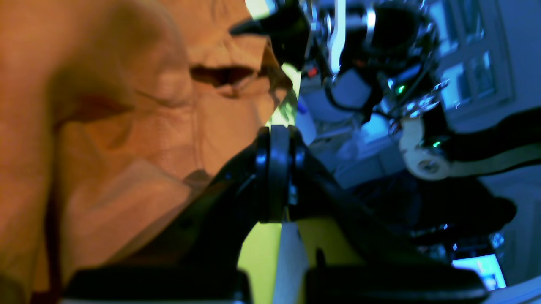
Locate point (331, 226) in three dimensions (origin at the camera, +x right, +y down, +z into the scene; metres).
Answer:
(0.017, 0.022, 0.070)

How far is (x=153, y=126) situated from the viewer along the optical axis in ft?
0.43

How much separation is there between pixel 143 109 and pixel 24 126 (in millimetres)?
55

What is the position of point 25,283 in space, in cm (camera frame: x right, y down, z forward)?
(-7.8, 4.0, 7.0)

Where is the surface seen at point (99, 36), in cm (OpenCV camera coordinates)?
(-8.2, -5.5, 10.5)

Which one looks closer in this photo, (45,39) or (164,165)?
(45,39)

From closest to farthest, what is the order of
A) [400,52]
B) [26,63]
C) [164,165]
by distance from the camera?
[26,63] → [164,165] → [400,52]

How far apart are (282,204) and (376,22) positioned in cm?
29.3

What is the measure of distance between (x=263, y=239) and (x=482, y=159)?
1.102 ft

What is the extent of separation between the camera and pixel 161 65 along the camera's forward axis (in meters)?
0.14

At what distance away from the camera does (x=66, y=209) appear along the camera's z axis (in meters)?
0.09

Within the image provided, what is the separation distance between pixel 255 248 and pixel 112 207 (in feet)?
0.34

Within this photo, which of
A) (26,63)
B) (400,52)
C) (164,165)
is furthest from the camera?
(400,52)

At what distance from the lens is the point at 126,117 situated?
120 millimetres

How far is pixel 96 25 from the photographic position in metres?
0.10

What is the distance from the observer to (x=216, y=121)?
6.93 inches

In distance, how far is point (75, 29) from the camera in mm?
97

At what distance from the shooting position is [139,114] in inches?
4.97

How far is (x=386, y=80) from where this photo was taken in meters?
0.32

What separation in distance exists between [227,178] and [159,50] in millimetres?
100

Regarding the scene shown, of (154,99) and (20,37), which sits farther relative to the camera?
(154,99)

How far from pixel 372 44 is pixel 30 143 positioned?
33.3 cm

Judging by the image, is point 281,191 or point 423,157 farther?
point 423,157
